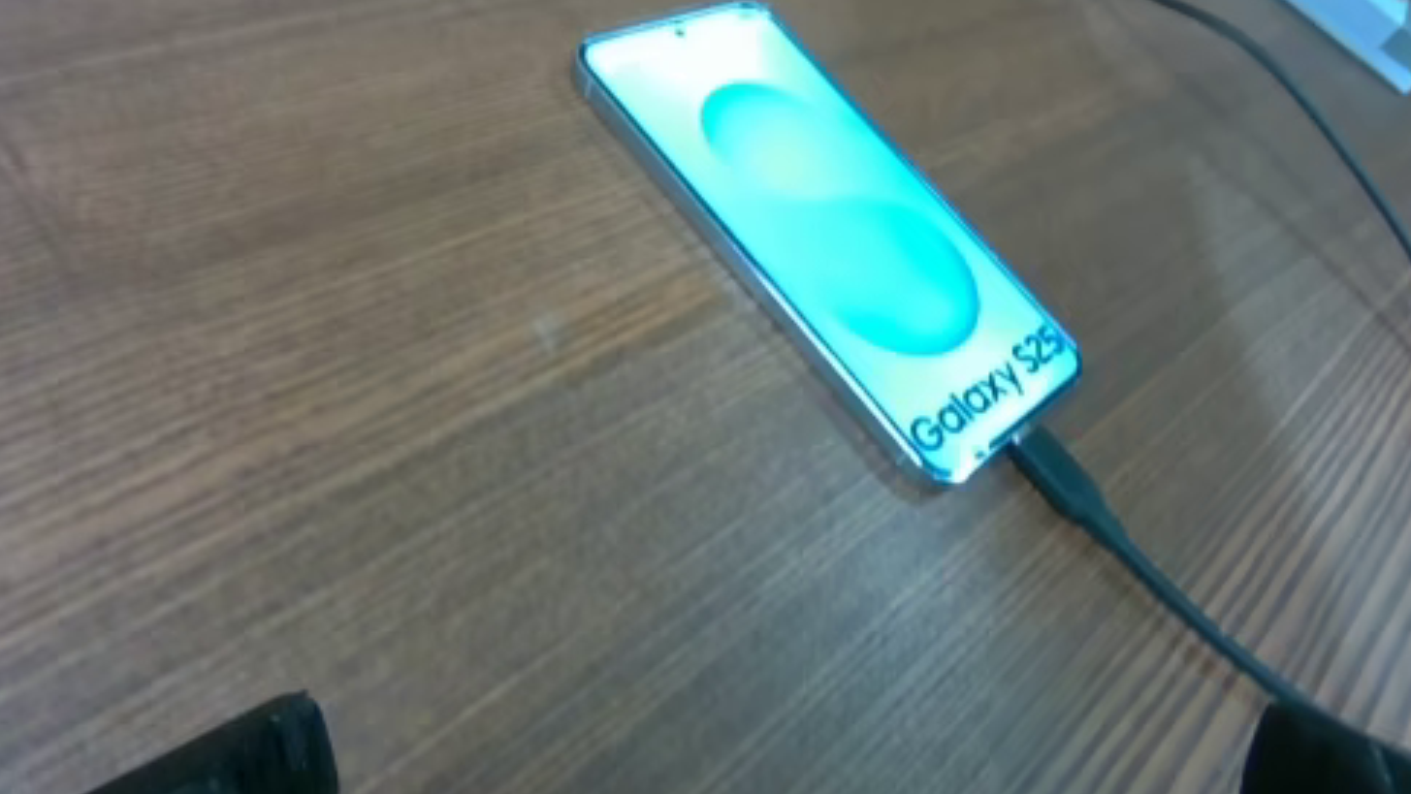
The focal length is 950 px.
How far off is the phone from whoever took this picture in centimeters?
Answer:
Roughly 23.5 cm.
How long is the phone physically in centimeters?
Answer:
Roughly 14.6 cm.
